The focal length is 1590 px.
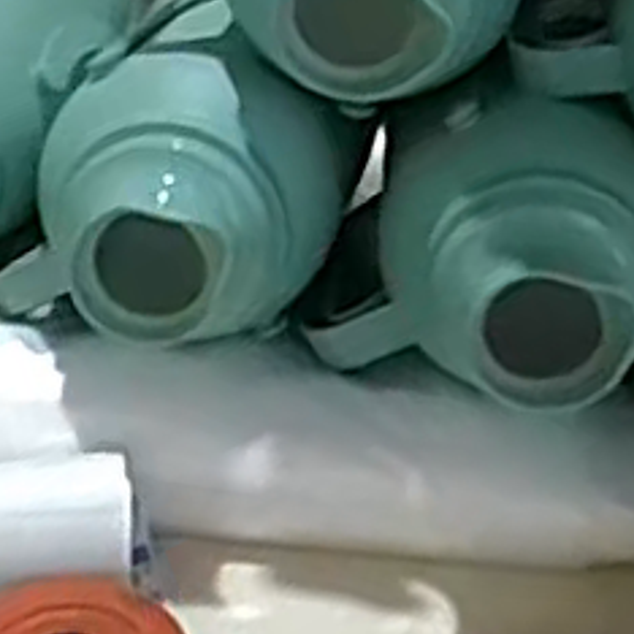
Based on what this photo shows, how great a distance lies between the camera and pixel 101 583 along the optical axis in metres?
0.69

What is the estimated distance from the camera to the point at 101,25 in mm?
901

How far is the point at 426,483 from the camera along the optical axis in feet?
2.53

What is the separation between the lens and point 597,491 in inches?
30.13

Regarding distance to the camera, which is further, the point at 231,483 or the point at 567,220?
the point at 231,483

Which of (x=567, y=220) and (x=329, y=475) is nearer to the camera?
(x=567, y=220)

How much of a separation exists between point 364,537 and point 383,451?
0.04 m

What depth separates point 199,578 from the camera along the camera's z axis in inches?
30.34

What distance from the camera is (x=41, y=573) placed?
709 millimetres

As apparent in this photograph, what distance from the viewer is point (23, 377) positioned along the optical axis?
2.552ft

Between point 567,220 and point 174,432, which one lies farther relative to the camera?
point 174,432

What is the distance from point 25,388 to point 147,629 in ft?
0.51

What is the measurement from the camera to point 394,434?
30.53 inches

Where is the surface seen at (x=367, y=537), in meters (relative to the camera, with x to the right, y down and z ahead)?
(0.024, 0.105, 0.774)

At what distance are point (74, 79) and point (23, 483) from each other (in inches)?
8.08

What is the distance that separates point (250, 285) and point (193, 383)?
82mm

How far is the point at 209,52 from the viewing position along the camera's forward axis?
76.6cm

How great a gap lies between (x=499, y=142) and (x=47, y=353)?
243 mm

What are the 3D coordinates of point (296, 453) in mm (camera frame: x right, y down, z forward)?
(-10, 65, 777)

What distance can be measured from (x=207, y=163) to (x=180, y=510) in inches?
6.66

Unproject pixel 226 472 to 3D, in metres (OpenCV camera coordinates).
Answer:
(-0.043, 0.074, 0.776)
